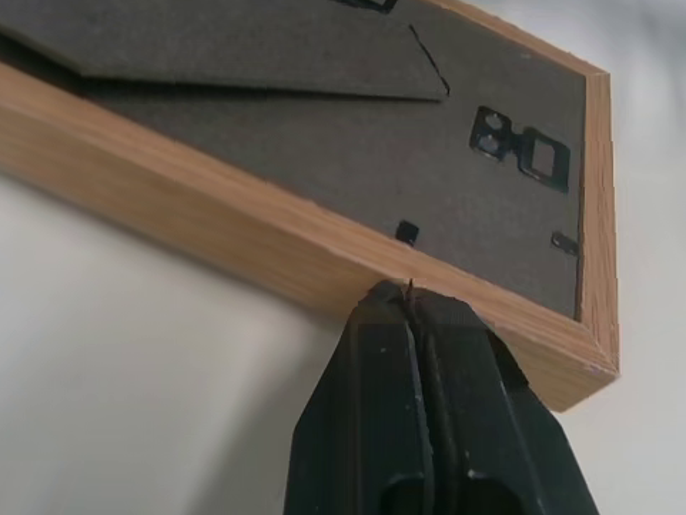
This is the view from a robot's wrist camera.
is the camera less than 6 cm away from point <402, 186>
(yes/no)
No.
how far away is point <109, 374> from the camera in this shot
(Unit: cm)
It's roughly 10.5 cm from the lens.
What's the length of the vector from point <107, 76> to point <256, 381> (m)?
approx 0.064 m
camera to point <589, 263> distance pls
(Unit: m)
That's 0.122 m.
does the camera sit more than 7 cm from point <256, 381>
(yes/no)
Yes.
